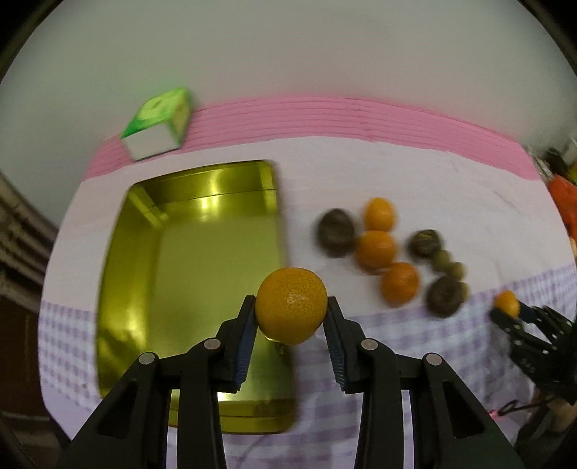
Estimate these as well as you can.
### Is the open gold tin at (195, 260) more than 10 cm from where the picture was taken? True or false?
true

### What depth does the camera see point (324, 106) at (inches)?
13.2 in

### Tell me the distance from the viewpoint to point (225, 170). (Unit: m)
0.214 m

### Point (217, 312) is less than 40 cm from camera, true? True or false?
true

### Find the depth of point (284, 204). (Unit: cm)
24.2 cm

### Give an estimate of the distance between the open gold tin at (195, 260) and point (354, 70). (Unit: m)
0.410 m

